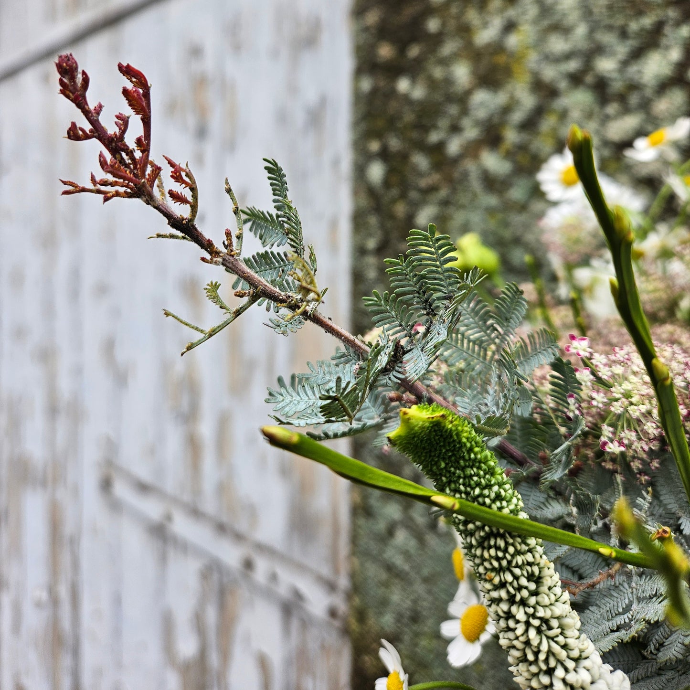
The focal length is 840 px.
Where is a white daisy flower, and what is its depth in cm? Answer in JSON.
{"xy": [466, 629], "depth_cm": 25.8}
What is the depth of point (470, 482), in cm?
17.9
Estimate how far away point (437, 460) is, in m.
0.178
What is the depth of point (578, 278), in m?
0.346
